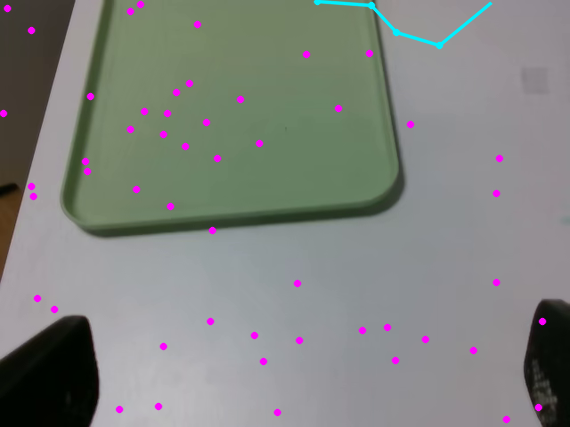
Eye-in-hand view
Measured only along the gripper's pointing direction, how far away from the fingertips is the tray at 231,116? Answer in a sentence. The approach depth from the fingertips to the tray at 231,116 is about 13.7 inches.
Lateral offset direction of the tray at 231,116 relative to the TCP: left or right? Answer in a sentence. Compared with the jaws, the tray at 231,116 is off to the left.
